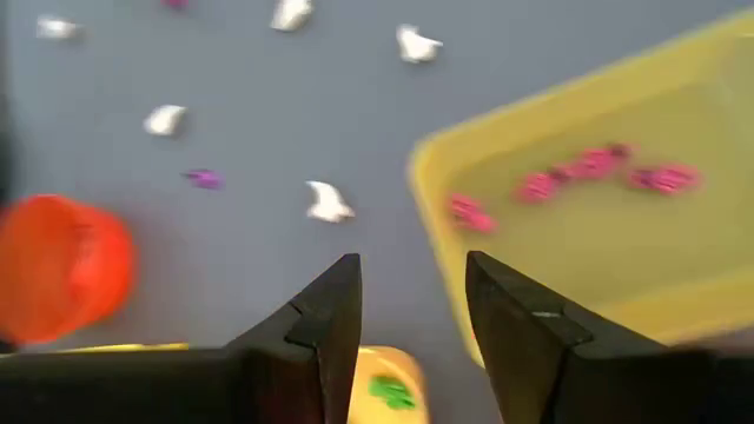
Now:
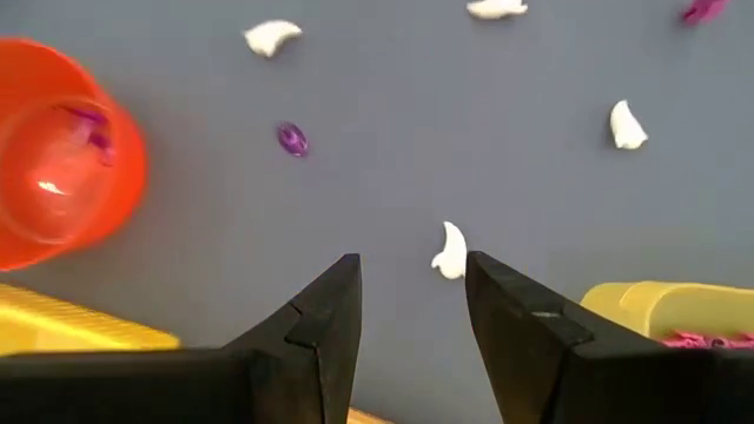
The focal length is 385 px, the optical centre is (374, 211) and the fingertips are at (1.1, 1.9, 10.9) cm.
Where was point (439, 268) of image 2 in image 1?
[317, 215]
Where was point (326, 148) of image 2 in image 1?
[230, 174]
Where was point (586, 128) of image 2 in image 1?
[388, 61]
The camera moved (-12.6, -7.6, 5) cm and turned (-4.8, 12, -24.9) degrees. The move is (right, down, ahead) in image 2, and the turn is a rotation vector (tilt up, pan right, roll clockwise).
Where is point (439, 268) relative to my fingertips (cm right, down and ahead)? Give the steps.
Match in image 1: (317, 215)
Lens distortion: small
Corrected for the turn = (317, 215) rotated by (4.8, -12, 24.9) degrees = (244, 139)
Disparity in x = 244 - 439 = -195 px
Pixels from centre = 244 - 374 = -130 px
Depth = (focal length · move right - pixels from centre · move ahead) / disparity = (385 · (-12.6) - (-130) · 5) / (-195) = (-4851 - (-650)) / (-195) = -4201 / (-195) = 21.5 cm
Right of the camera = (x - centre x) · depth / focal length = (439 - 374) · 21.5 / 385 = 3.6 cm
Down from the camera = (y - centre y) · depth / focal length = (268 - 211) · 21.5 / 385 = 3.2 cm
From the fingertips = (right, down, depth) - fingertips = (3.6, 3.2, 21.5) - (1.1, 1.9, 10.9) = (2.5, 1.3, 10.6) cm
Between the fingers? no
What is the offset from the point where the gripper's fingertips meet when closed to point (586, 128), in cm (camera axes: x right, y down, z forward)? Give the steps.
Match in image 1: (388, 61)
Lens distortion: small
Corrected for the turn = (388, 61) rotated by (4.8, -12, 24.9) degrees = (380, 27)
Disparity in x = 380 - 586 = -206 px
Pixels from centre = 380 - 374 = 6 px
Depth = (focal length · move right - pixels from centre · move ahead) / disparity = (385 · (-12.6) - 6 · 5) / (-206) = (-4851 - 30) / (-206) = -4881 / (-206) = 23.7 cm
Right of the camera = (x - centre x) · depth / focal length = (586 - 374) · 23.7 / 385 = 13.1 cm
Down from the camera = (y - centre y) · depth / focal length = (128 - 211) · 23.7 / 385 = -5.1 cm
From the fingertips = (right, down, depth) - fingertips = (13.1, -5.1, 23.7) - (1.1, 1.9, 10.9) = (12.0, -7.0, 12.8) cm
Between the fingers? no
